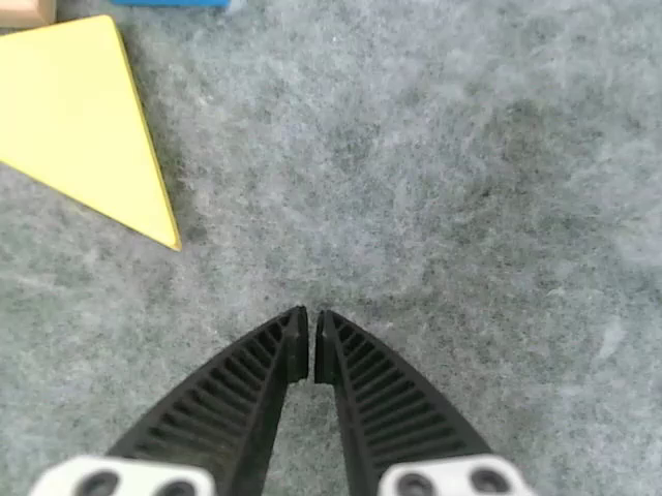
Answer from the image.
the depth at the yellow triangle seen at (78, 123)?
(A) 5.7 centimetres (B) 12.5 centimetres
B
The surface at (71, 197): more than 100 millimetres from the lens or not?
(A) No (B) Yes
B
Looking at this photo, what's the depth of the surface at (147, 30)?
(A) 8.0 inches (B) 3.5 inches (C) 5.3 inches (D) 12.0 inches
C
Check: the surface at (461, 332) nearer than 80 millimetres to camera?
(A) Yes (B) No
B
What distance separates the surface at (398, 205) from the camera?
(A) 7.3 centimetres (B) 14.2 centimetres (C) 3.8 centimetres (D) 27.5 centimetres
B
